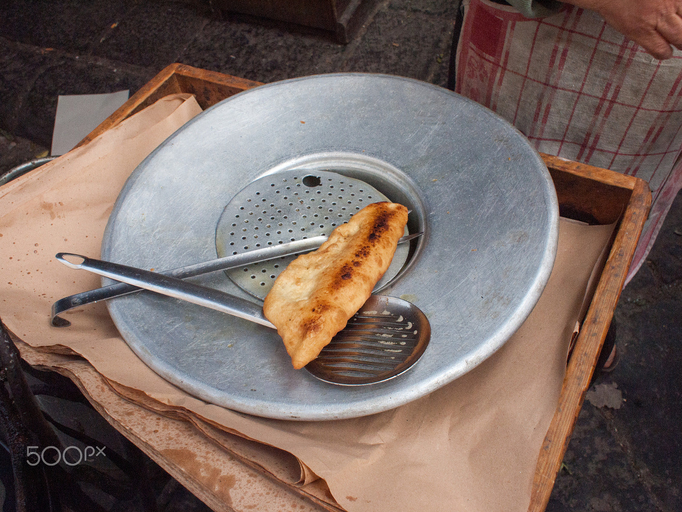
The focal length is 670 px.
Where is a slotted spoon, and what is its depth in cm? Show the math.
Position in the image: (347, 351)
Opposite edges: (58, 258), (421, 353)
Span in the image = √((421 − 58)² + (353 − 258)²) = 375 px
Physical span ≈ 34.7 cm
Depth = focal length × physical span ÷ span in the image = 670 × 34.7 ÷ 375 = 62.0 cm
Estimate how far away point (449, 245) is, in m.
0.668
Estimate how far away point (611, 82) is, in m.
0.815
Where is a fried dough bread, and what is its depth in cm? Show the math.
Position in the image: (333, 280)
Opposite edges: (284, 345), (397, 205)
Span in the image = √((397 − 284)² + (345 − 205)²) = 180 px
Physical span ≈ 17.1 cm
Depth = focal length × physical span ÷ span in the image = 670 × 17.1 ÷ 180 = 63.7 cm
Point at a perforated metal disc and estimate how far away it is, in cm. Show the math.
Position in the image: (290, 220)
Opposite edges: (215, 242), (383, 195)
Span in the image = √((383 − 215)² + (242 − 195)²) = 174 px
Physical span ≈ 18.8 cm
Depth = focal length × physical span ÷ span in the image = 670 × 18.8 ÷ 174 = 72.4 cm
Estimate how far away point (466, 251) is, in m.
0.659
